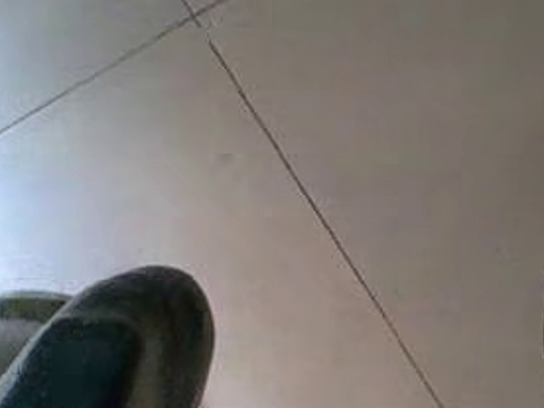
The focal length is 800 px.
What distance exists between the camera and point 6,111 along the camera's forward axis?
0.648 metres

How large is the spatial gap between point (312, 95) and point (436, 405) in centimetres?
27.0

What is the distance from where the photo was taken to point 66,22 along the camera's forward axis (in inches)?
25.63

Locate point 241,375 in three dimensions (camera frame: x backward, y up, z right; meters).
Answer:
(-0.639, -0.138, -0.024)

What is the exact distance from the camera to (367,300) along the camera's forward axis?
64.0 cm

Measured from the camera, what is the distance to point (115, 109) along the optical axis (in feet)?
2.126

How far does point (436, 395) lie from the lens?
0.634 metres

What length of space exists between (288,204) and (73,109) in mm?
185

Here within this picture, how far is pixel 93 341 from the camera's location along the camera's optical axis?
2.81 inches

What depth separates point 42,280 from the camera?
0.642 metres

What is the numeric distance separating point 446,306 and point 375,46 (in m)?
0.219

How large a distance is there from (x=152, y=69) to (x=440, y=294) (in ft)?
0.961

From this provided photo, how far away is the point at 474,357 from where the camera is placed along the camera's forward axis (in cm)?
63.5

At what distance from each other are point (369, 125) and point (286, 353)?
19.6 cm

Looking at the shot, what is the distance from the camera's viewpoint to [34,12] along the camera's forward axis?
0.651 m

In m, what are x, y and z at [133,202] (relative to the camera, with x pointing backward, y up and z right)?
(-0.645, 0.001, -0.109)

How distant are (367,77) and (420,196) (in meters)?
0.105

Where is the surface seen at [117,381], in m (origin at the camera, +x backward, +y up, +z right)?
(-0.067, -0.015, -0.013)
